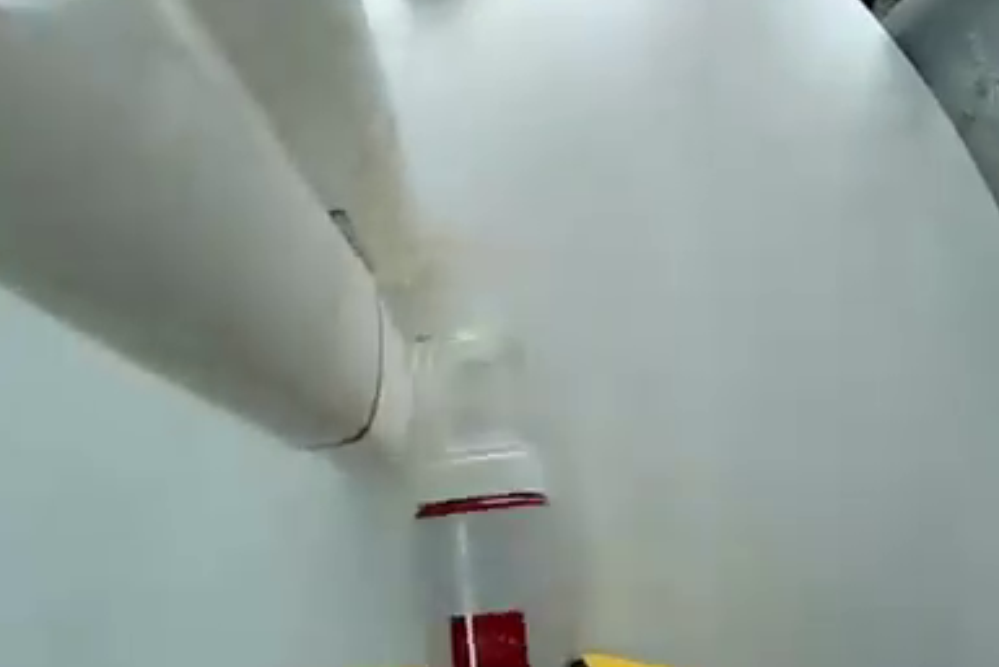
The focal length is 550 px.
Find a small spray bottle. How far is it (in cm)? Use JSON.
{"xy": [499, 621], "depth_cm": 10.1}
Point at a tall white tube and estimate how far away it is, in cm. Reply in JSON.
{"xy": [94, 97], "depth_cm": 3.4}
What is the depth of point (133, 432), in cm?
16.0
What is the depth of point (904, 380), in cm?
12.9
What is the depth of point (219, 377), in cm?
7.2
